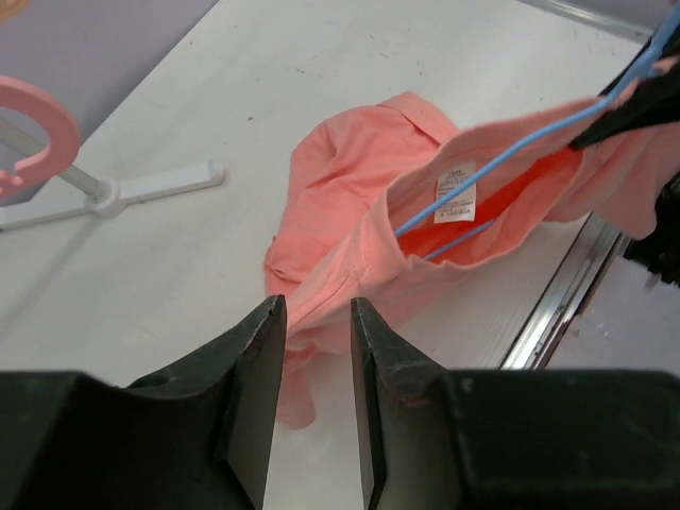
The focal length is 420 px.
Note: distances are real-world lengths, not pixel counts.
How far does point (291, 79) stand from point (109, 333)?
461mm

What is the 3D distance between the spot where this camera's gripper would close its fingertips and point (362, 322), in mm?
37

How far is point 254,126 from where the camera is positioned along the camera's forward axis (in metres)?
0.636

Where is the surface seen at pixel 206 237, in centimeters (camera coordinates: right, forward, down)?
(-17.6, 58.6, -3.0)

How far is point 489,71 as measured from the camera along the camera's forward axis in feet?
1.997

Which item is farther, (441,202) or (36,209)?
(36,209)

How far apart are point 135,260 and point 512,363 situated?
51.4 centimetres

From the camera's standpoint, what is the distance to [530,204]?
0.870 feet

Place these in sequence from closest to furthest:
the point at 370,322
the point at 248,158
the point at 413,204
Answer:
the point at 370,322 → the point at 413,204 → the point at 248,158

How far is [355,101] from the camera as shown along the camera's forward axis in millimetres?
625

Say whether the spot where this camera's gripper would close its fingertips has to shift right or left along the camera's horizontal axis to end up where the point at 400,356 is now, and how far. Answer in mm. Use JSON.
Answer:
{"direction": "right", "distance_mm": 20}

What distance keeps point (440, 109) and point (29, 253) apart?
645 millimetres

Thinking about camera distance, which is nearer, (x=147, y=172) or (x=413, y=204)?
(x=413, y=204)

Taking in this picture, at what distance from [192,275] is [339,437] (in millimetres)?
285

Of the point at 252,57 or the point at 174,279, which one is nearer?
the point at 174,279

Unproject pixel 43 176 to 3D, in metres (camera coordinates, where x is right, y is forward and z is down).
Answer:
(-0.186, 0.265, -0.053)

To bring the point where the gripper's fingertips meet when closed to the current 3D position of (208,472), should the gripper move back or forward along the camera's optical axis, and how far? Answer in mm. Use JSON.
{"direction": "back", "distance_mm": 83}

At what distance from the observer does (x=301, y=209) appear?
1.826 feet

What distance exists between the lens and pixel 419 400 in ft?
0.140

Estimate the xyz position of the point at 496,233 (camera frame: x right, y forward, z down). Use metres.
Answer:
(0.111, 0.281, -0.017)

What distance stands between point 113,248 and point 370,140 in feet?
1.313

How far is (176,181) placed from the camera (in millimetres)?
598

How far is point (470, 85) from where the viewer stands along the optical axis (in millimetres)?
606

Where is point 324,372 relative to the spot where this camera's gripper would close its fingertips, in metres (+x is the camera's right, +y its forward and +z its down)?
(-0.004, 0.352, 0.120)

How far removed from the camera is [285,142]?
0.619 metres

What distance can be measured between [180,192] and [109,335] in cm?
22.1

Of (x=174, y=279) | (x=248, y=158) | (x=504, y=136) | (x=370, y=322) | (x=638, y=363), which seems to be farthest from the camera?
(x=248, y=158)
